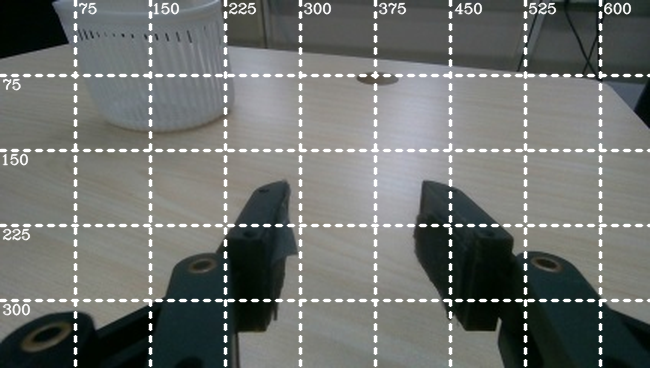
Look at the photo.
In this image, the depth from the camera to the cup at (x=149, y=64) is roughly 261 millimetres.
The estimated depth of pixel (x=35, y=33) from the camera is 817 millimetres.
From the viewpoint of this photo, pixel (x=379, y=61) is 448 millimetres away.
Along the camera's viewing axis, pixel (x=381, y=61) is 448 millimetres out.
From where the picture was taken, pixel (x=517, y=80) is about 379 millimetres away.
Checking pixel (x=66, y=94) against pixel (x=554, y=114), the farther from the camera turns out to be pixel (x=66, y=94).
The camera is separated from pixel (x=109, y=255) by 181 millimetres.
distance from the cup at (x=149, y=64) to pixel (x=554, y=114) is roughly 355 millimetres
